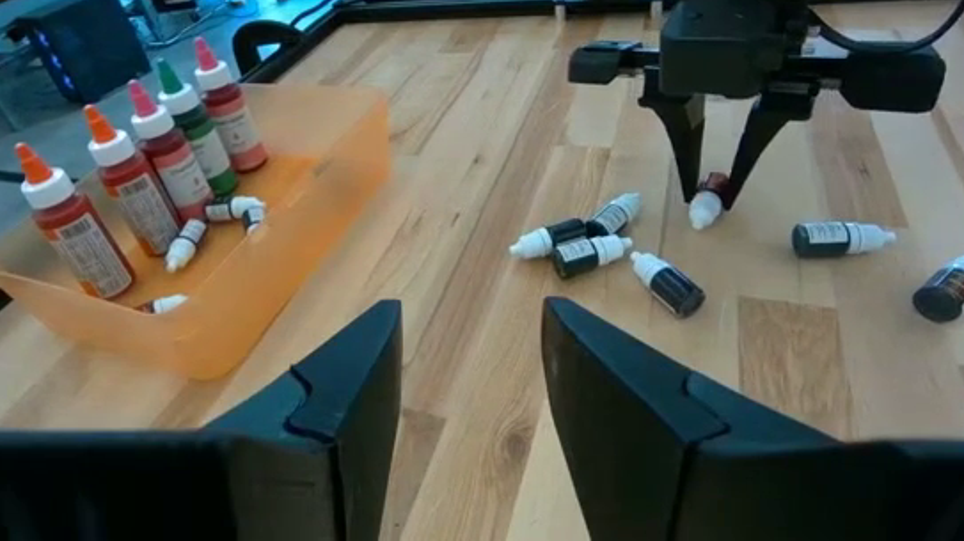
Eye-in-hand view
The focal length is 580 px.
**Question:** With 600 millimeters more along my pointing direction, would I still be short of the orange tray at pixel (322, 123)? (yes/no)
**Answer:** no

**Question:** Measure the sideways offset of the orange tray from the jaws. In millimetres, please.
**Answer:** left 98 millimeters

**Question:** Test item: indicate whether the white cap at pixel (47, 194) is located left or right of the gripper.
**Answer:** left

**Question:** What is the distance that the fingertips are from the dark vial at pixel (941, 298), in millimetres?
**Answer:** 293 millimeters

**Question:** At what distance from the camera does the small vial at pixel (680, 295) appear, in millimetres?
**Answer:** 307 millimeters

